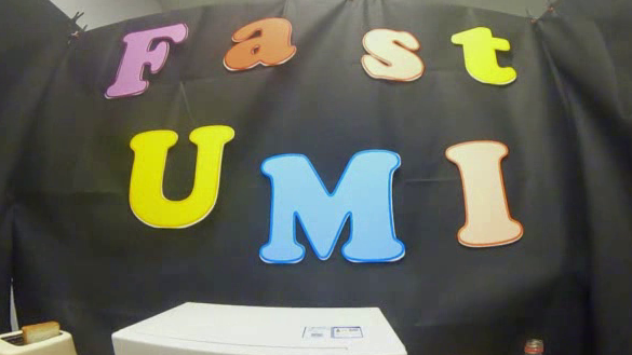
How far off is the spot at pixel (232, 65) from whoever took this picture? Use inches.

It's about 39.3 inches away.

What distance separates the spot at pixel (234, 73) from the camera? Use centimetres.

Around 98.8 centimetres.

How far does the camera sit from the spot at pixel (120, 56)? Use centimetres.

Depth: 103.9 centimetres.

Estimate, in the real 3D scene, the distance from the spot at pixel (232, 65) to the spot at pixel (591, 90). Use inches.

Roughly 39.1 inches.

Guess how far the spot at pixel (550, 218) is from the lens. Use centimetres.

70.2 centimetres, roughly.

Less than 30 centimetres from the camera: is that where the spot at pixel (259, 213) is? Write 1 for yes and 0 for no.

0

